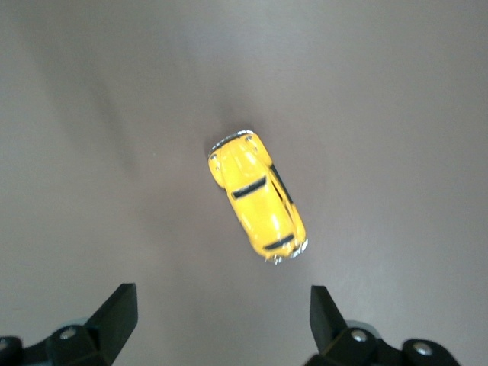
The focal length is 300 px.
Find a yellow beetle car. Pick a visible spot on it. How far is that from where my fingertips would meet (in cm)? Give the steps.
Where the fingertips would meet: pixel (226, 291), depth ~ 16.4 cm
Yellow beetle car: pixel (241, 165), depth ~ 21.8 cm
Forward = object depth - fingertip depth = 21.8 - 16.4 = 5.4 cm
Right of the fingertips ~ 0.7 cm
Down from the fingertips ~ -7.3 cm
Distance = sqrt(forward**2 + right**2 + down**2) = sqrt(5.4**2 + 0.7**2 + (-7.3)**2) = 9.1 cm
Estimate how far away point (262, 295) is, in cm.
26.7
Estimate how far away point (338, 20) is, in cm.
21.8
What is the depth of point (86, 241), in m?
0.26
